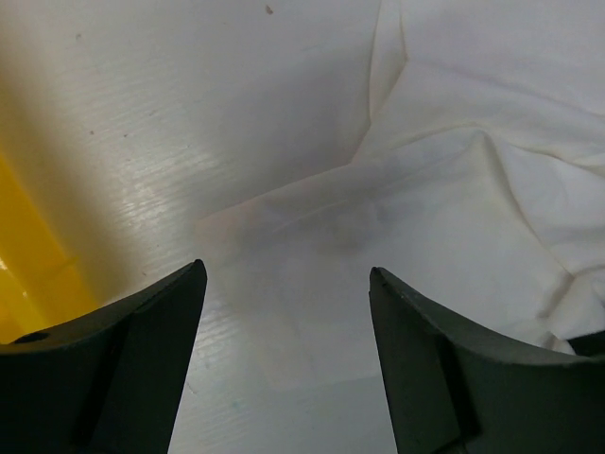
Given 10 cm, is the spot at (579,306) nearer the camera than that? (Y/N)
N
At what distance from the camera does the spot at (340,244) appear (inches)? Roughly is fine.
8 in
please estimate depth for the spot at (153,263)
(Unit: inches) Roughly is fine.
8 in
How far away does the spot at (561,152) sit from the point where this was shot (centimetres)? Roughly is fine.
21 cm
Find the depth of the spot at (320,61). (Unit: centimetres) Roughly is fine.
19 cm
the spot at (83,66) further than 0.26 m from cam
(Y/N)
N
